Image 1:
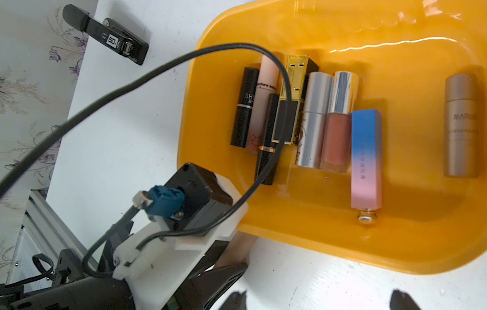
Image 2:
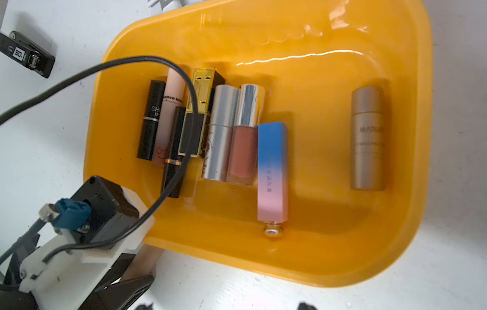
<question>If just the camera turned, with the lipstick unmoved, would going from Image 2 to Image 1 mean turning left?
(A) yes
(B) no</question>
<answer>A</answer>
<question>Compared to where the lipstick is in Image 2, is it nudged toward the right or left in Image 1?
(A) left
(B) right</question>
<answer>B</answer>
